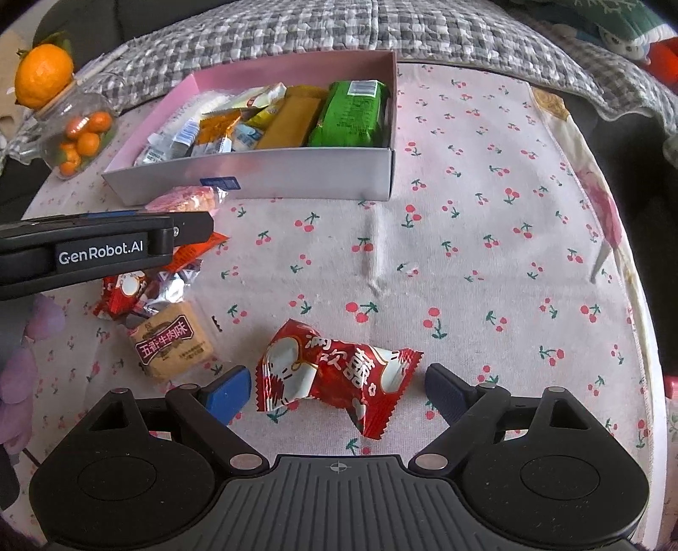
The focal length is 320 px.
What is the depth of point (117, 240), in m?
0.09
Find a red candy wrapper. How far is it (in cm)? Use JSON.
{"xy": [363, 379], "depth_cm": 13.0}
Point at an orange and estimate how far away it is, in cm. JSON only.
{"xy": [88, 142], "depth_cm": 29.8}
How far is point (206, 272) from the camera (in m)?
0.20
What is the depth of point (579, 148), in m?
0.23
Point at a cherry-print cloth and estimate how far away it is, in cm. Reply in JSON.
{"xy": [488, 265], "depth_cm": 18.1}
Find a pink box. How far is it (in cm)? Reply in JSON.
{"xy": [300, 173], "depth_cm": 19.7}
